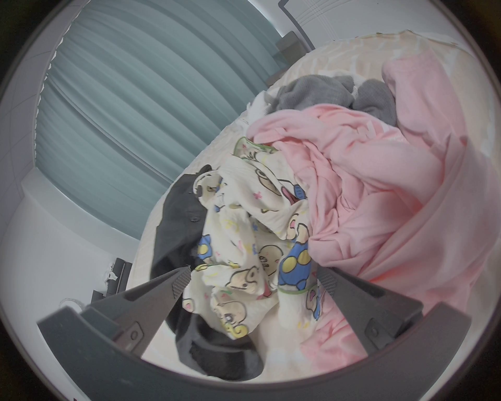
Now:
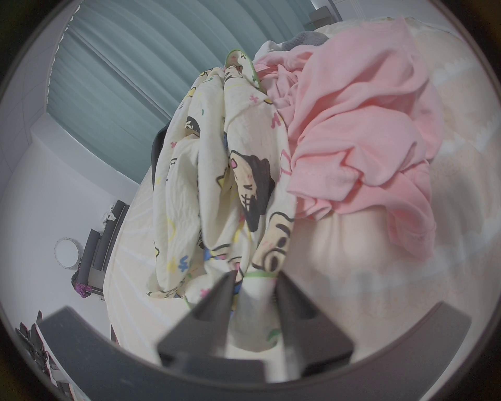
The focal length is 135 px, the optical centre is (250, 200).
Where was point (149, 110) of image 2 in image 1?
[137, 167]
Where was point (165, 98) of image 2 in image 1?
[150, 153]
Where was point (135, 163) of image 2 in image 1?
[129, 219]
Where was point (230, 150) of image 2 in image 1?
moved
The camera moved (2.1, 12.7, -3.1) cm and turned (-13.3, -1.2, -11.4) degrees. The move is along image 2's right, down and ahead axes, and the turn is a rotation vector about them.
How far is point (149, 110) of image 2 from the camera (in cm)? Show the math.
Same point in image 1: (137, 167)
Lens distortion: too large to triangulate
Estimated depth ≈ 107.8 cm
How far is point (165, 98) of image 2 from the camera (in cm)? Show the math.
Same point in image 1: (150, 153)
Lens distortion: too large to triangulate
Estimated depth ≈ 100.3 cm
